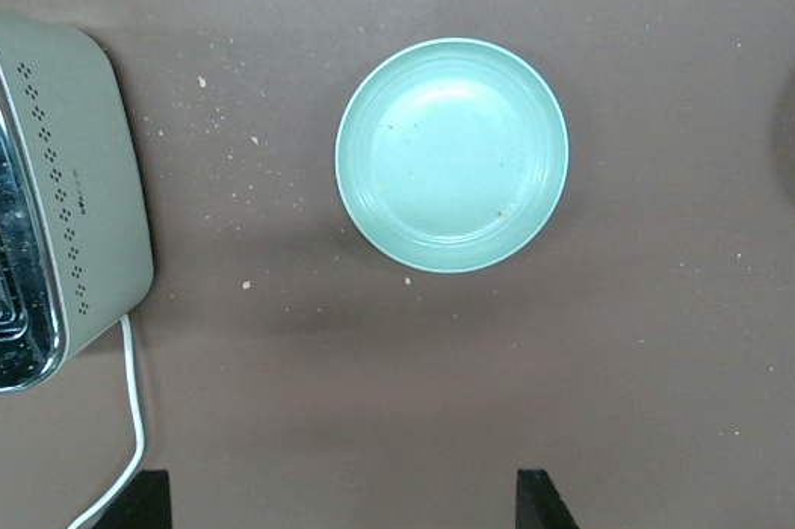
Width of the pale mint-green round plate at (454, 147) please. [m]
0.198 m, roughly.

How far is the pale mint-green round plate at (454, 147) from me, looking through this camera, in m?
Maybe 0.514 m.

